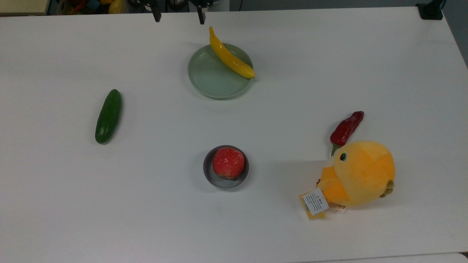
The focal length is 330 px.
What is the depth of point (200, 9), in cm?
61.5
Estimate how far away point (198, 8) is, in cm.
61.4
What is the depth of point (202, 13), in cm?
62.4
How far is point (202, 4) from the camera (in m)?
0.60
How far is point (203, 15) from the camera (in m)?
0.63
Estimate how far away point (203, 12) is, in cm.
62.3
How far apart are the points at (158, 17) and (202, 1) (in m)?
0.11
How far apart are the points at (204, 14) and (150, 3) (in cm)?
10.3
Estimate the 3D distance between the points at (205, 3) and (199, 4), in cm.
1.2
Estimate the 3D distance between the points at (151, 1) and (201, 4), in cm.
9.5
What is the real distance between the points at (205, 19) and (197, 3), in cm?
4.0
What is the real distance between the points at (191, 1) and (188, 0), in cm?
0.6
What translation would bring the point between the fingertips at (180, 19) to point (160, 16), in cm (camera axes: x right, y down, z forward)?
-4.2, -0.9, 0.6
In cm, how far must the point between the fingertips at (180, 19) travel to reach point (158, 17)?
4.4
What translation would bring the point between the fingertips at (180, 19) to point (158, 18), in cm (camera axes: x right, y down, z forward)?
-4.4, -0.1, -0.4
